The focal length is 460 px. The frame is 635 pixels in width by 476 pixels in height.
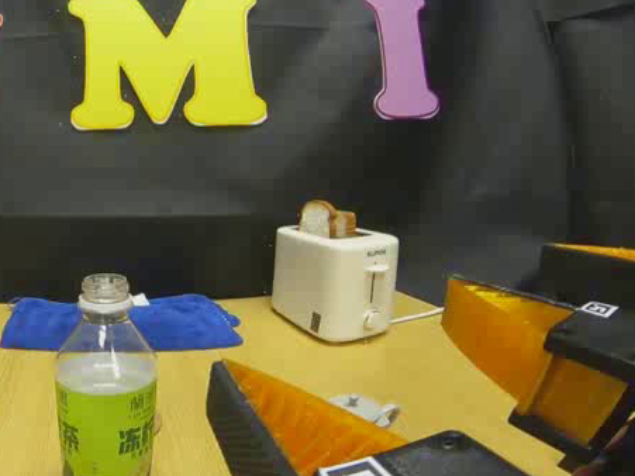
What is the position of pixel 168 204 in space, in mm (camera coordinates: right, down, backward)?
(-243, -61, -696)

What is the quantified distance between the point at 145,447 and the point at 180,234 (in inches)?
21.07

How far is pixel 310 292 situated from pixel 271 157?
277 mm

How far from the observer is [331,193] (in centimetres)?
82.8

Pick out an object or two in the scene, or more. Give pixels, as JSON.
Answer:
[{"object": "clear water bottle", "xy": [107, 420]}]

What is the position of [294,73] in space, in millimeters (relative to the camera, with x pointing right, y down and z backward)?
(-22, -324, -756)

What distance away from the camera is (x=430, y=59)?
85.7cm

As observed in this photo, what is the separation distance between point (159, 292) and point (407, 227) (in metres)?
0.49

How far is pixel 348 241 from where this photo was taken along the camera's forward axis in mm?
601

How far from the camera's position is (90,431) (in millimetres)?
195

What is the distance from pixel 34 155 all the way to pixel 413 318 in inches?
27.38

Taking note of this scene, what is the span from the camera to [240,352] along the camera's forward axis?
561 millimetres

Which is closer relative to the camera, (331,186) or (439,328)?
(439,328)

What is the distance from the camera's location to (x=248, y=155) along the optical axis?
74.1 centimetres

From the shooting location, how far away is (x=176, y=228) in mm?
709

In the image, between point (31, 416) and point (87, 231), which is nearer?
point (31, 416)

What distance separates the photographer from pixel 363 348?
606 mm

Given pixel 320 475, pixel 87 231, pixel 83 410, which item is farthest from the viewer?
pixel 87 231
